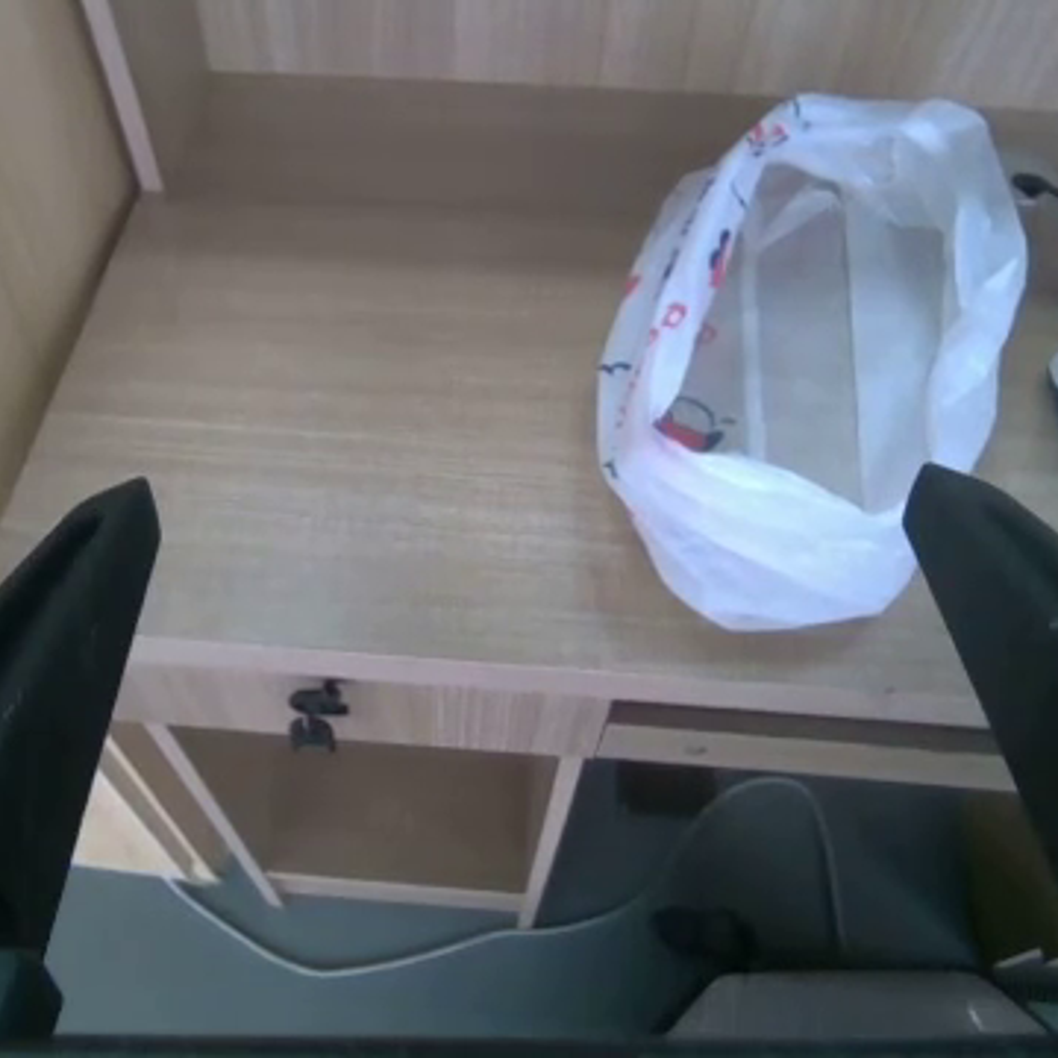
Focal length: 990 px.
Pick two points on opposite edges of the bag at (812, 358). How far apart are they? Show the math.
Actual size ≈ 19.2 cm
Edge pixels: (617, 315), (996, 400)
Apparent size = sqrt((996 - 617)^2 + (400 - 315)^2) = 388 px
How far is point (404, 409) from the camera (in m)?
0.548
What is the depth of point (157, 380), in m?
0.559
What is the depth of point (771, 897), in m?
1.098
